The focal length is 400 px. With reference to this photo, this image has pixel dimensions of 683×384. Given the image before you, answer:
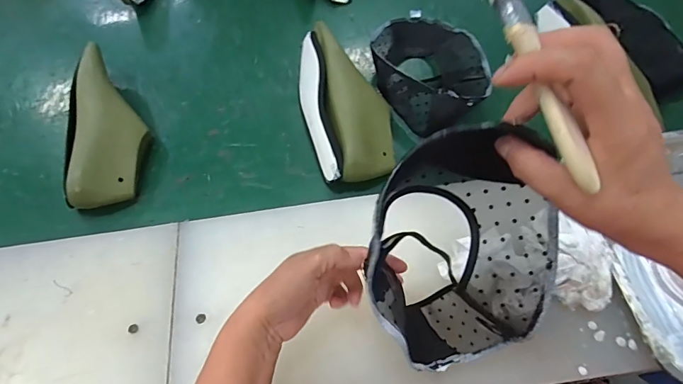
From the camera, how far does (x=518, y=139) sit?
0.260 metres

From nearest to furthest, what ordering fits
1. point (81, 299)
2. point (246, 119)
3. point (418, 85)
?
point (81, 299)
point (418, 85)
point (246, 119)

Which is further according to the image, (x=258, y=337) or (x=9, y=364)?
(x=9, y=364)

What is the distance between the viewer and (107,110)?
0.602m

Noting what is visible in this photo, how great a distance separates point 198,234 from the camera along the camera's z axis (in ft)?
1.694

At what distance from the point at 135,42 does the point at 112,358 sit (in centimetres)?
59.5

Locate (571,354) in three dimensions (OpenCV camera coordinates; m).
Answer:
(0.243, 0.172, 0.427)

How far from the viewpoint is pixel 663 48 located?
62.5 cm

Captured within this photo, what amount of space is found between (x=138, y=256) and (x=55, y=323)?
0.363ft

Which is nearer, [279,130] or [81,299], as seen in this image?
[81,299]

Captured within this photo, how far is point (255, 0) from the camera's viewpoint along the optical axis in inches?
32.51

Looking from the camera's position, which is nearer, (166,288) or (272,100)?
(166,288)

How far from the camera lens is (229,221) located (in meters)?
0.530

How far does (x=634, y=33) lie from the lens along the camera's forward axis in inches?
24.93

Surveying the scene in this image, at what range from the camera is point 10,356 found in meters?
0.445

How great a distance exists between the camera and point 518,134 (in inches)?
10.24

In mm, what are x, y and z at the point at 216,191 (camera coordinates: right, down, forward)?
(-186, -1, 602)

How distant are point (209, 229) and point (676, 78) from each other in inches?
28.59

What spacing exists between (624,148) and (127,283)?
503 millimetres

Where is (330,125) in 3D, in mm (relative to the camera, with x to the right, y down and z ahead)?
(-16, -98, 598)

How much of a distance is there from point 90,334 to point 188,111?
0.373 metres

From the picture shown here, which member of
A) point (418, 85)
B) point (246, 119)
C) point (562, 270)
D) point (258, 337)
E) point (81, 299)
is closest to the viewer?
point (258, 337)

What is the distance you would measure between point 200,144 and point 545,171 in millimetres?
539
